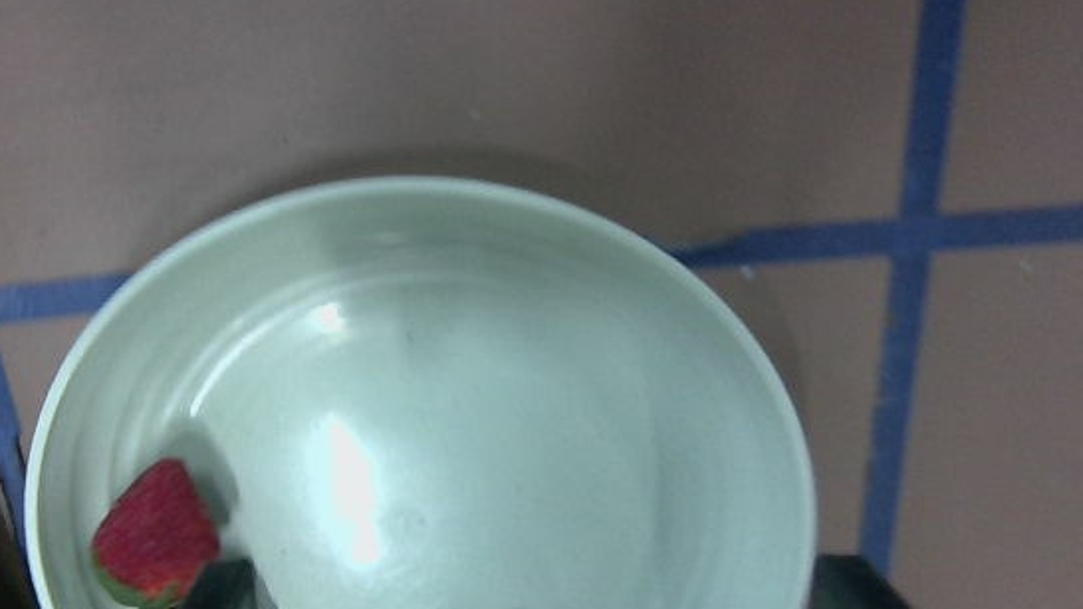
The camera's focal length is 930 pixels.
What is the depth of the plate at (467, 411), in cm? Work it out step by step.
Actual size ≈ 19.1 cm
Edge pixels: (26, 511), (816, 511)
Size in the image = 816 - 26 = 790 px
Depth = focal length · actual size / size in the image = 930 · 19.1 / 790 = 22.5 cm
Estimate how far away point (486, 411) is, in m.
0.238
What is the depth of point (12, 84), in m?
0.215
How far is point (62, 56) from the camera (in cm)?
21.3
